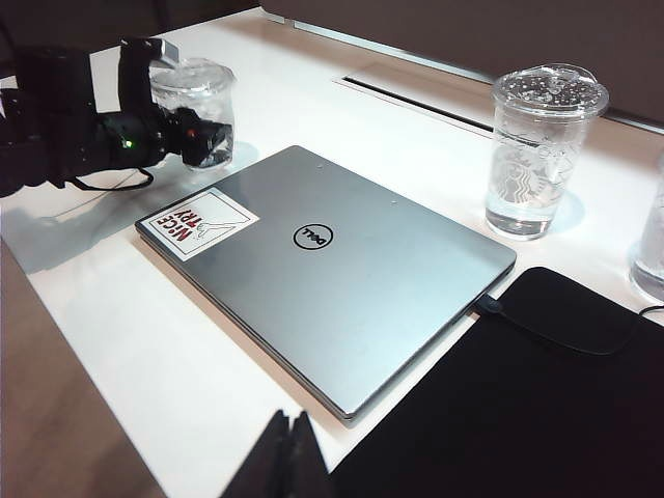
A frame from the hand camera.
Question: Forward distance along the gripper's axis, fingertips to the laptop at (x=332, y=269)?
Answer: 0.299 m

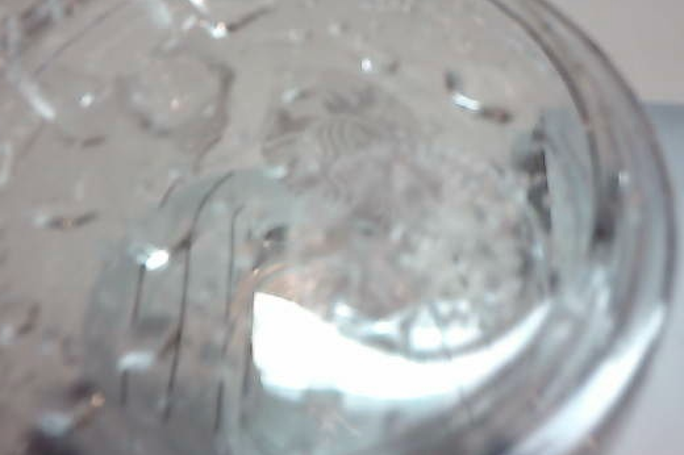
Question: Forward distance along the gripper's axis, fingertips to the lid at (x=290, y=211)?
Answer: 0.102 m

